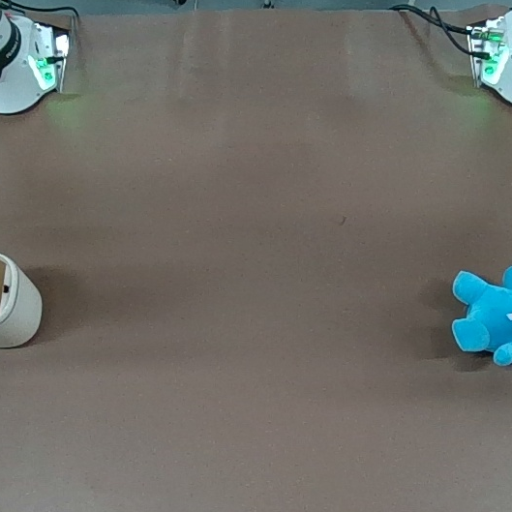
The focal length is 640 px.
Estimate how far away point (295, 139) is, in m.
1.242
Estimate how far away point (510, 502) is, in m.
1.011
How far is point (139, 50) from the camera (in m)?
1.342
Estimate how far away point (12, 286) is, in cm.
101.1
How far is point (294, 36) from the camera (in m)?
1.340
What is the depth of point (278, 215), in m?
1.198
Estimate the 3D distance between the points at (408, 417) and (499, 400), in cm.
15.5
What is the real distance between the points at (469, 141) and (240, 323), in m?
0.583
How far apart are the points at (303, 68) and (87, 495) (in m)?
0.916
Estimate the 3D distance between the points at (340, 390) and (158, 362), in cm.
31.6
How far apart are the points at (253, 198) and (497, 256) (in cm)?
46.4
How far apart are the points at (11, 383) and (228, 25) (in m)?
0.851
